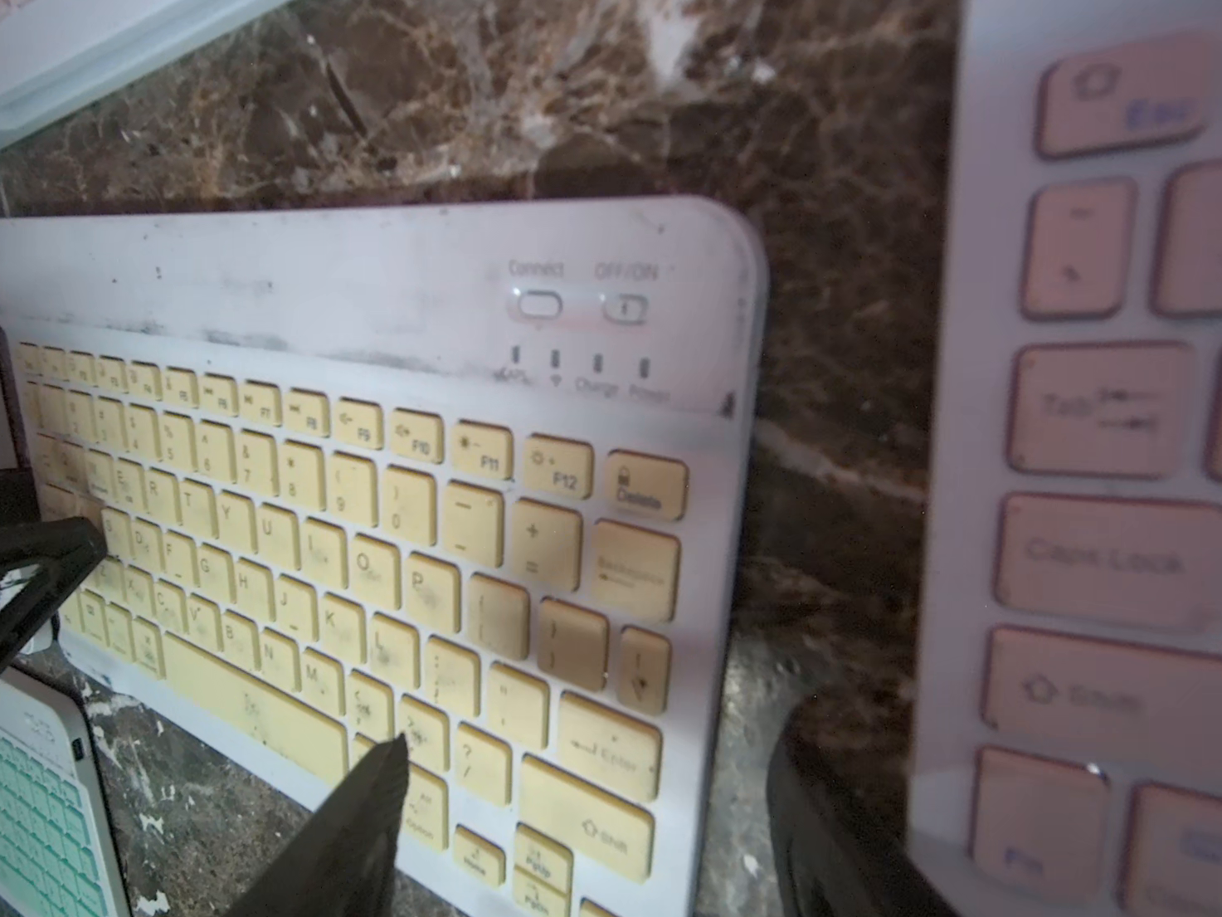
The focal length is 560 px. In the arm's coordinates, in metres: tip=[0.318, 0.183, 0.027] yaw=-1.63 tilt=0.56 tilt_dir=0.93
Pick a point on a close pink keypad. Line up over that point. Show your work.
Close pink keypad: pixel (1175, 470)
Going straight down, the gripper lands at: (607, 739)
Gap right in the image ~ 0.070 m
Gap up in the image ~ 0.053 m
Image right, in the arm's axes = (cos(yaw), sin(yaw)) = (cos(-1.63), sin(-1.63)) = (-0.059, -0.998)
Image up, in the arm's axes = (-sin(yaw), cos(yaw)) = (0.998, -0.059)
Move = gap right * image right + gap up * image up = 0.070 * (-0.059, -0.998) + 0.053 * (0.998, -0.059) = (0.049, -0.073) m
Target = tip + move = (0.318, 0.183) + (0.049, -0.073) = (0.367, 0.110) m
Length of the move = sqrt(0.049**2 + (-0.073)**2) = 0.088 m
Lined up to begin with (within 0.02 m)? 0.088 >= 0.02, so no
